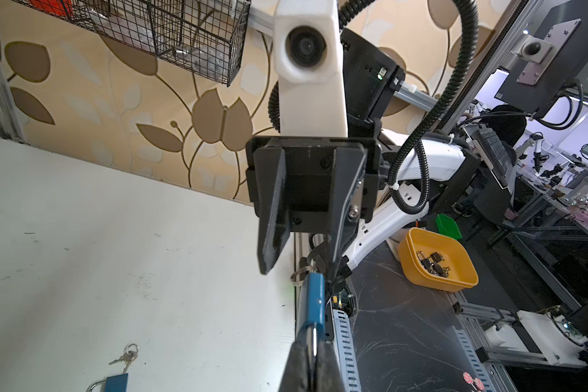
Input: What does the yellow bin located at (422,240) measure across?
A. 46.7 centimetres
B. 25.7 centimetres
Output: B
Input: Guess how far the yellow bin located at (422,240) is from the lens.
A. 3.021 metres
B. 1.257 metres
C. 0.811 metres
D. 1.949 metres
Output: C
